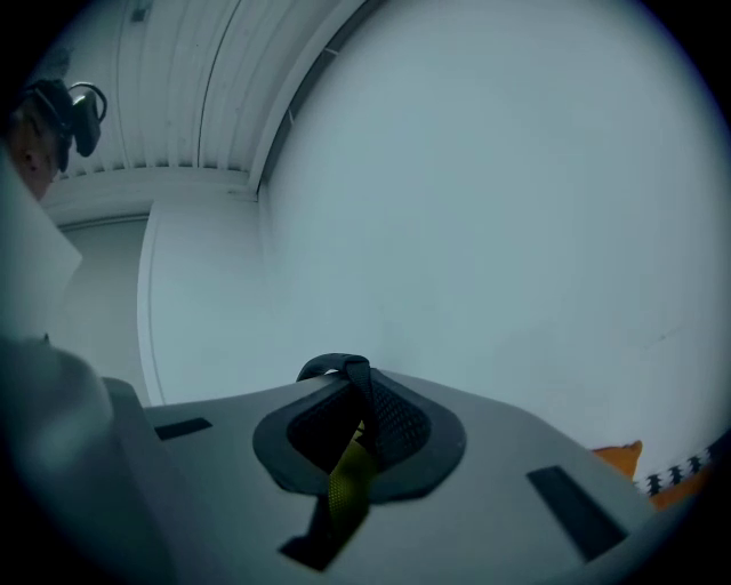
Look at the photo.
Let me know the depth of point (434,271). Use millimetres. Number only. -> 364
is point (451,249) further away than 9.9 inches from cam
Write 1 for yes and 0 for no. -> 1
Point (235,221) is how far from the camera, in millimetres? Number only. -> 1165
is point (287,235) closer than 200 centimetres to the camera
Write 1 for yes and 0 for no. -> 1
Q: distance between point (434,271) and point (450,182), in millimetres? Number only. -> 195
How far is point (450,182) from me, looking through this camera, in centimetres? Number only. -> 30.7
